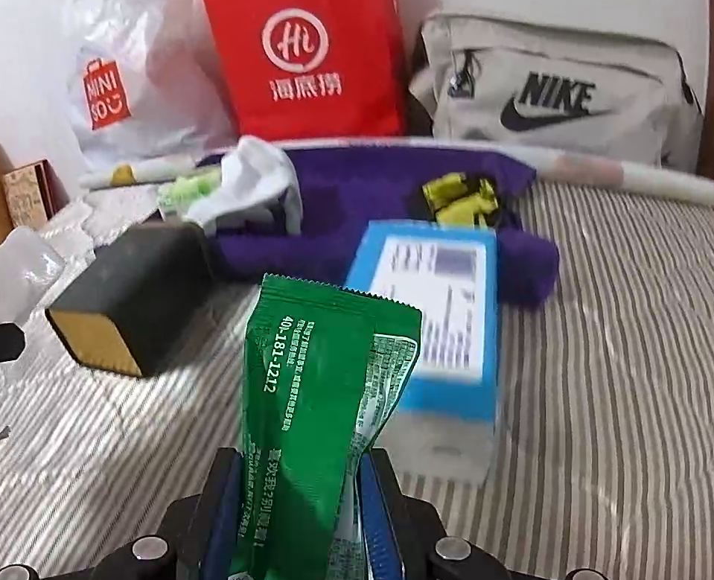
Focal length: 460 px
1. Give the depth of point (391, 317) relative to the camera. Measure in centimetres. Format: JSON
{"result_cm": 14.8}
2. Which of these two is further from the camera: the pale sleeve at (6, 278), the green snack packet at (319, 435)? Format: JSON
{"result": "pale sleeve"}
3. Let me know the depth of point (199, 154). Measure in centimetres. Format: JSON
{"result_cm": 57.1}
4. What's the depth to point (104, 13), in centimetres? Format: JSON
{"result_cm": 48.4}
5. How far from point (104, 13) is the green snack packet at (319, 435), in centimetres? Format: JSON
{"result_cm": 65.4}
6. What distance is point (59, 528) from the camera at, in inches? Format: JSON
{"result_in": 8.0}
